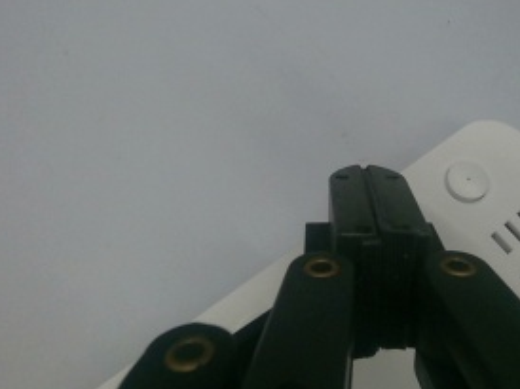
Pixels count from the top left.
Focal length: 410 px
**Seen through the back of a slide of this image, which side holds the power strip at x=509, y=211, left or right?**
left

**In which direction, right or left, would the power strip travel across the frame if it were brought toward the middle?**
left

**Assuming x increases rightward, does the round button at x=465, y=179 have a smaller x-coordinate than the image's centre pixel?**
no

